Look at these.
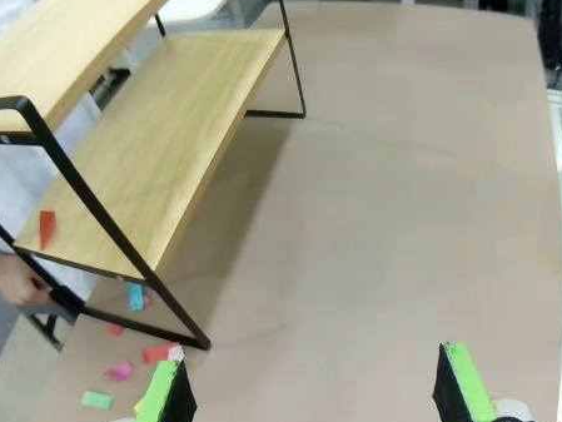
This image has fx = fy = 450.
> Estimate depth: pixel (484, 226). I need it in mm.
534 millimetres
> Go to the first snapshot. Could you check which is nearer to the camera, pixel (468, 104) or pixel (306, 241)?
pixel (306, 241)
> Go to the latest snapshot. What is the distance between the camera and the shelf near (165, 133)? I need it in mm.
504 millimetres
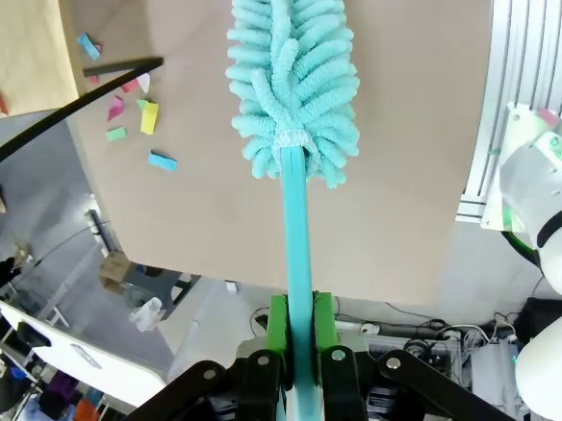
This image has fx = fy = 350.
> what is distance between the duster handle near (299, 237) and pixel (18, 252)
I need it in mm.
3747 millimetres
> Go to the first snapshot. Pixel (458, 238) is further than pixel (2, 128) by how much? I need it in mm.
273 millimetres
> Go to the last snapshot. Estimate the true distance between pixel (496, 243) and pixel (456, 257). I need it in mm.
213 millimetres
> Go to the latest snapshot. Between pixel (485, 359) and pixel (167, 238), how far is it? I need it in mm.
1887 millimetres
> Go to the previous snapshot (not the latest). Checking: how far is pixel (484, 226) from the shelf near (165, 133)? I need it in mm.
403 millimetres
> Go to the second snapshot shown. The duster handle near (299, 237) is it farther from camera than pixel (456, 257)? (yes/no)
no
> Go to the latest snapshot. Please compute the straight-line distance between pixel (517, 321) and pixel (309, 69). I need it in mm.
2126 millimetres
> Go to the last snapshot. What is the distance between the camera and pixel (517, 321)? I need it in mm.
1622 millimetres
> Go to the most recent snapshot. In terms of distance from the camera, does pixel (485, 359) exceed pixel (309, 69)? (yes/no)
yes
